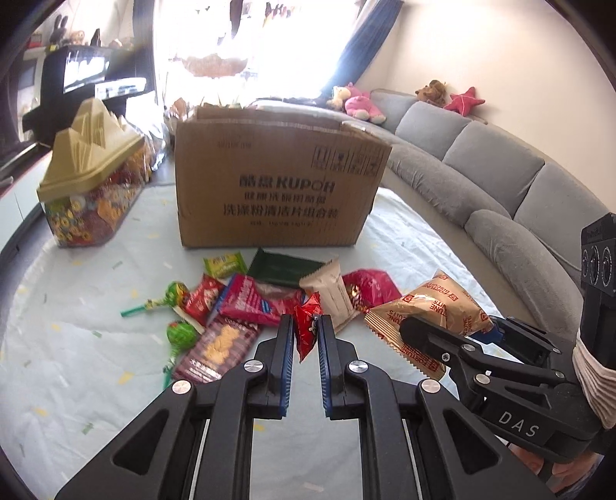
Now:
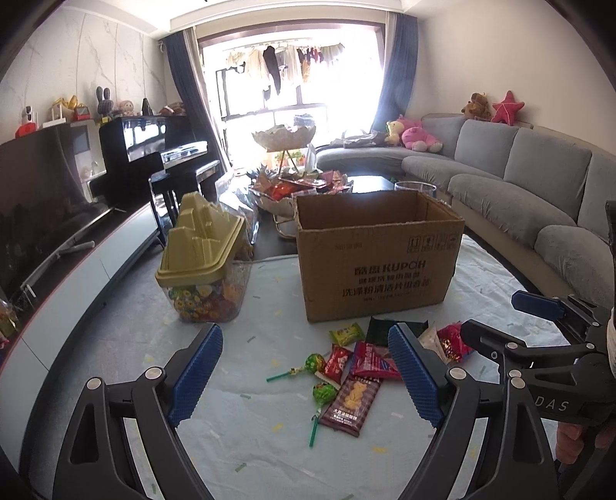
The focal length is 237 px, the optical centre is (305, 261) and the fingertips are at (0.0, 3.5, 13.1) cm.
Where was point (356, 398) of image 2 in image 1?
[223, 347]
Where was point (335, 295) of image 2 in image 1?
[214, 212]
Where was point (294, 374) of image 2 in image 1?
[151, 308]
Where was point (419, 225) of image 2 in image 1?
[331, 135]
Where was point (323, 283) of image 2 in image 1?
[199, 192]
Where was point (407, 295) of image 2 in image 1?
[308, 226]
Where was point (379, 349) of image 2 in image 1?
[262, 286]
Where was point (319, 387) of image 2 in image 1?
[173, 326]
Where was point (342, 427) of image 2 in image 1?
[199, 388]
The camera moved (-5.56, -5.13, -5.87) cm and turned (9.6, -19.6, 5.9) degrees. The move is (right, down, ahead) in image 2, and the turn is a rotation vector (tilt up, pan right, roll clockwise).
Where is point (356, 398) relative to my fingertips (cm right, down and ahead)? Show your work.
Same point in image 1: (223, 347)
Lens distortion: too large to triangulate
Estimated depth ≈ 23.1 cm
Right of the camera ≈ 5.8 cm
Down from the camera ≈ 15.4 cm
Offset = (right, down, depth) - fingertips = (5.8, 15.4, 23.1) - (0.0, 3.5, 13.1) = (5.8, 11.9, 10.0) cm
Between the fingers? no
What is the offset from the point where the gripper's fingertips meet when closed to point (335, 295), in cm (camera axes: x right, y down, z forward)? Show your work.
Same point in image 1: (214, 212)
Lens distortion: too large to triangulate
Estimated depth ≈ 32.1 cm
Right of the camera ≈ 4.2 cm
Down from the camera ≈ 4.7 cm
Offset = (right, down, depth) - fingertips = (4.2, 4.7, 32.1) - (0.0, 3.5, 13.1) = (4.2, 1.2, 19.0) cm
Between the fingers? no
